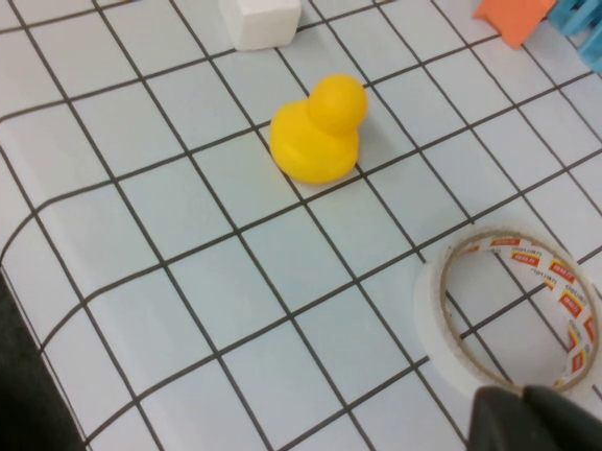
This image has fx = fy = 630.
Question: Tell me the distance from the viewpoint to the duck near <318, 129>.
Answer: 30.9 centimeters.

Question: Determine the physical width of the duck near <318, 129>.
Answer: 4.4 centimeters.

